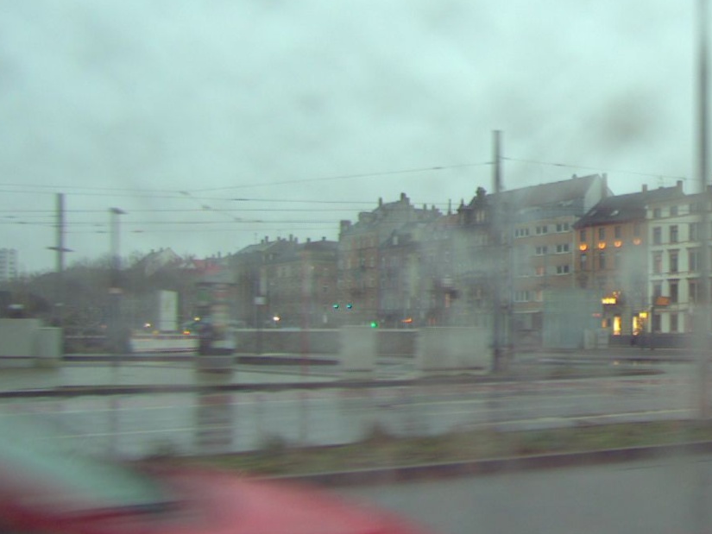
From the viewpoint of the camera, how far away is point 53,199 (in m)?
42.1

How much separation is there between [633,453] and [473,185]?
28.0 metres

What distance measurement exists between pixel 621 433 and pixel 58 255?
36624mm

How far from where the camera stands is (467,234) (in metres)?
35.8

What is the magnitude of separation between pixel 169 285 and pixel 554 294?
1032 inches

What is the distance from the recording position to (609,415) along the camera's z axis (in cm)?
1156

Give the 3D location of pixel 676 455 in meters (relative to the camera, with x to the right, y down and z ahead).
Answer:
(3.28, 1.87, 8.23)

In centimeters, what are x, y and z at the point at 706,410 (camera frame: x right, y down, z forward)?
(450, 177, 1027)

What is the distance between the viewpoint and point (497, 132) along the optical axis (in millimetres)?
25989

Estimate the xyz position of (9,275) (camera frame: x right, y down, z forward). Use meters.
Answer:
(-28.04, 0.88, 79.58)

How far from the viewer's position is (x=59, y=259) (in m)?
42.1

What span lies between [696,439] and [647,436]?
0.55 m

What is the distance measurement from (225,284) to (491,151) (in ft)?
28.4

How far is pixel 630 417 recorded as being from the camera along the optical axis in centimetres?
1077

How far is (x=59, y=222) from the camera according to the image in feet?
139

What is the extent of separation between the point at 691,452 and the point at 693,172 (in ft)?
12.7

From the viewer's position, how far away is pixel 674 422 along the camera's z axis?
33.3 feet

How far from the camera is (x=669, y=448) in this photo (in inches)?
334
